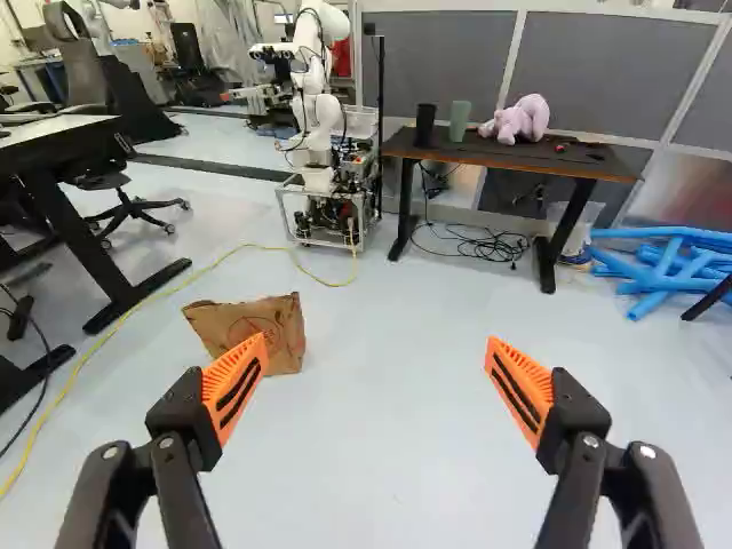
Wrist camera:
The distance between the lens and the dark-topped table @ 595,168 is 1.11 metres.
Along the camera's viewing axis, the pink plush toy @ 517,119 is 1.30 metres out.
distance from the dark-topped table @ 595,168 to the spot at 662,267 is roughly 0.77 metres
